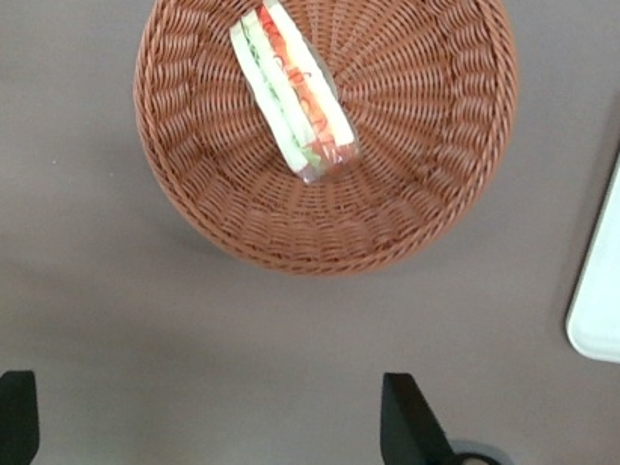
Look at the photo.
**Question:** my fingertips and the basket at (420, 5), less than 0.27 metres apart? Answer in JSON.
**Answer:** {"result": false}

